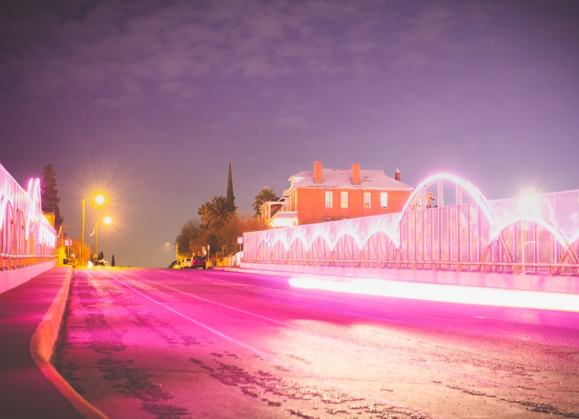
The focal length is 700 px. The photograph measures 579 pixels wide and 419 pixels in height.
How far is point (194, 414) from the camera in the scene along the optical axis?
633cm

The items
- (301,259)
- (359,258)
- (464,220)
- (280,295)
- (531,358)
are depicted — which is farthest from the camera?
(301,259)

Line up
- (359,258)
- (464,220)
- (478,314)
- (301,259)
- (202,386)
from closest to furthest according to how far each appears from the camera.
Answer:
(202,386) < (478,314) < (464,220) < (359,258) < (301,259)

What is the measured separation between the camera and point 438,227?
35557 millimetres

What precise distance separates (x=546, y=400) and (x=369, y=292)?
2296 cm

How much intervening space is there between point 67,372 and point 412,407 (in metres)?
4.28

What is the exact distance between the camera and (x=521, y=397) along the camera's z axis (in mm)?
7266

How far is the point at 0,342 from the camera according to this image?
958cm

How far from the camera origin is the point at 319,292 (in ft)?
95.4

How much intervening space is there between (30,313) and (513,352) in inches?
363

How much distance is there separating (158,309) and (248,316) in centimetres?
321

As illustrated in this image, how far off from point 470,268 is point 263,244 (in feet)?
143

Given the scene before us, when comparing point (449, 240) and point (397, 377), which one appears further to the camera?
point (449, 240)

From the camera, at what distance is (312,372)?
28.4 feet

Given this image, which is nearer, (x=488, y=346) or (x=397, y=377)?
(x=397, y=377)

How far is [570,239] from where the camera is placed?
84.1ft

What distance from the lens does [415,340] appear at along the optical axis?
12.1 meters

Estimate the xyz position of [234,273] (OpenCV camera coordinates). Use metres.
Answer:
(-4.66, 5.46, 59.64)

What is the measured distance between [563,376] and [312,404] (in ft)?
12.0

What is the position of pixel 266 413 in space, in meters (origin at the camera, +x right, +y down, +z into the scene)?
(-0.21, 1.84, 6.36)

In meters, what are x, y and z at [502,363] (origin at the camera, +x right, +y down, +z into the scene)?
(2.90, 2.11, 9.53)

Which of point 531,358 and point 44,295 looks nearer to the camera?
point 531,358

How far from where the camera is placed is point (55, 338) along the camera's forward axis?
11643 millimetres
